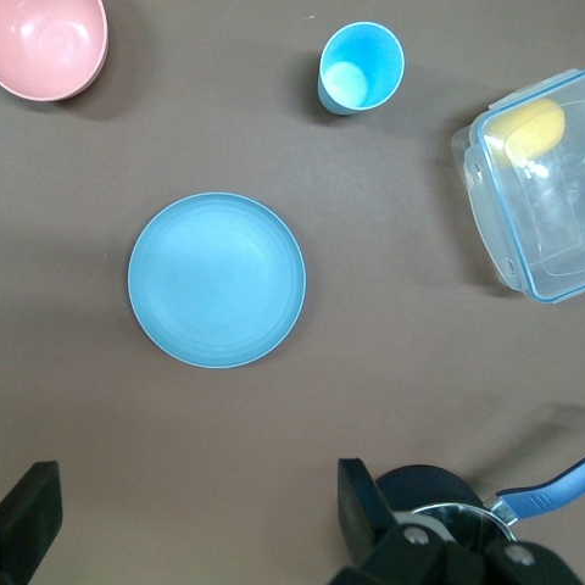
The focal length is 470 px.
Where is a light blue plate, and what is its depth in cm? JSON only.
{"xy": [218, 279], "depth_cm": 54.5}
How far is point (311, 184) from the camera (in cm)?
52.9
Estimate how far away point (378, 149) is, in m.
0.52
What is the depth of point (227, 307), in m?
0.55
